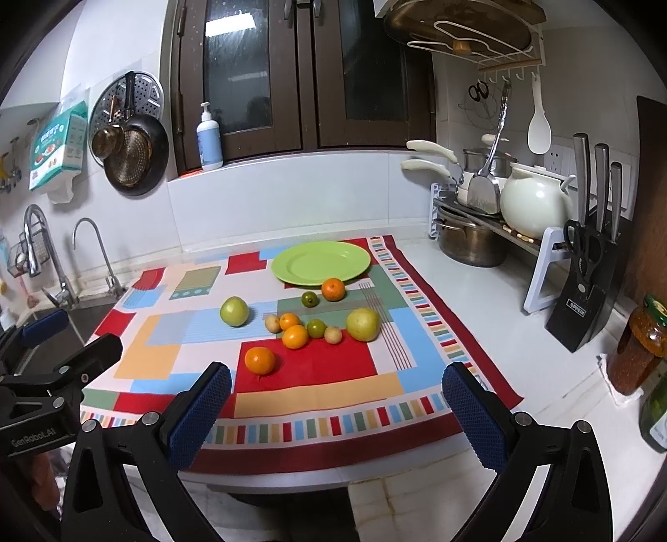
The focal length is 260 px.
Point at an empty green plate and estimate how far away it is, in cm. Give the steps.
Pixel: (321, 263)
Endpoints: (269, 264), (369, 264)
Size in the image = 369 - 269 = 100 px
Real size: about 22.5 cm
Depth = focal length * real size / size in the image = 260 * 22.5 / 100 = 58.5 cm
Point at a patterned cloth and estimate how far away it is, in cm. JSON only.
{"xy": [167, 334], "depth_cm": 39.2}
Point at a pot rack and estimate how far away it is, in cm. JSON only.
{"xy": [492, 221], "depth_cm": 45.8}
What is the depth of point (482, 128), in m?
0.510
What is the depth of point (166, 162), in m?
0.496
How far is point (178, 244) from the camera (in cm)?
62.3
